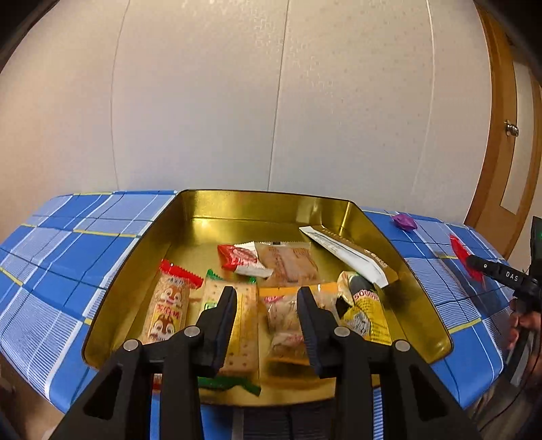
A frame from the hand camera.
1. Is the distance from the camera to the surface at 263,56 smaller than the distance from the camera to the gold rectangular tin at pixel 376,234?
No.
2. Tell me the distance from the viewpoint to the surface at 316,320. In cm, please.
The camera is 8.3 centimetres from the surface at 316,320.
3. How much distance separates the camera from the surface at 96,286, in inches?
Roughly 7.1 inches from the viewpoint.
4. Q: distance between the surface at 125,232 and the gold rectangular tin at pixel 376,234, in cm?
Straight line: 37.4 centimetres.
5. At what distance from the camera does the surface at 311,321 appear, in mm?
83 millimetres, roughly.
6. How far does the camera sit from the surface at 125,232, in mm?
About 280 millimetres.
